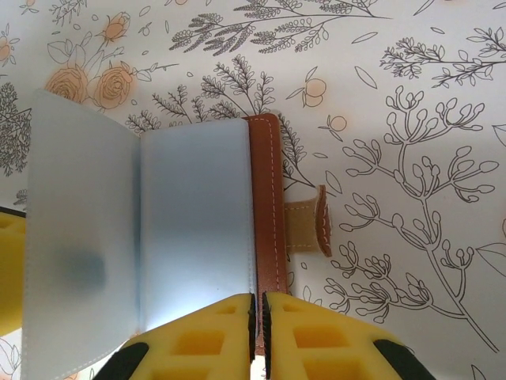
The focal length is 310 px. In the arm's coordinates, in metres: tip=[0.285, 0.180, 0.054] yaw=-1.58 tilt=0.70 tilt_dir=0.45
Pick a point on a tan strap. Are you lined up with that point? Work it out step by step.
Tan strap: pixel (308, 226)
Spot straight below the gripper: (292, 289)
Offset right in the picture ≈ 0.008 m
Offset up in the picture ≈ 0.026 m
Picture right, in the arm's axes = (cos(yaw), sin(yaw)) = (cos(-1.58), sin(-1.58)) = (-0.009, -1.000)
Picture up, in the arm's axes = (-sin(yaw), cos(yaw)) = (1.000, -0.009)
Move = offset right * picture right + offset up * picture up = 0.008 * (-0.009, -1.000) + 0.026 * (1.000, -0.009) = (0.026, -0.008) m
Goal = tip + move = (0.285, 0.180) + (0.026, -0.008) = (0.311, 0.172) m
Distance to move = sqrt(0.026^2 + (-0.008)^2) = 0.027 m
Lined up (within 0.02 m)? 0.027 >= 0.02, so no
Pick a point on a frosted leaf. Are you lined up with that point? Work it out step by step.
Frosted leaf: pixel (79, 237)
Spot straight below the gripper: (292, 289)
Offset right in the picture ≈ -0.065 m
Offset up in the picture ≈ 0.021 m
Picture right, in the arm's axes = (cos(yaw), sin(yaw)) = (cos(-1.58), sin(-1.58)) = (-0.009, -1.000)
Picture up, in the arm's axes = (-sin(yaw), cos(yaw)) = (1.000, -0.009)
Move = offset right * picture right + offset up * picture up = -0.065 * (-0.009, -1.000) + 0.021 * (1.000, -0.009) = (0.022, 0.065) m
Goal = tip + move = (0.285, 0.180) + (0.022, 0.065) = (0.307, 0.245) m
Distance to move = sqrt(0.022^2 + 0.065^2) = 0.069 m
Lined up (within 0.02 m)? 0.069 >= 0.02, so no
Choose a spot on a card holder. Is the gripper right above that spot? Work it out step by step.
Card holder: pixel (198, 230)
Spot straight below the gripper: (292, 289)
Offset right in the picture ≈ -0.037 m
Offset up in the picture ≈ 0.025 m
Picture right, in the arm's axes = (cos(yaw), sin(yaw)) = (cos(-1.58), sin(-1.58)) = (-0.009, -1.000)
Picture up, in the arm's axes = (-sin(yaw), cos(yaw)) = (1.000, -0.009)
Move = offset right * picture right + offset up * picture up = -0.037 * (-0.009, -1.000) + 0.025 * (1.000, -0.009) = (0.025, 0.037) m
Goal = tip + move = (0.285, 0.180) + (0.025, 0.037) = (0.310, 0.217) m
Distance to move = sqrt(0.025^2 + 0.037^2) = 0.045 m
Lined up (within 0.02 m)? 0.045 >= 0.02, so no
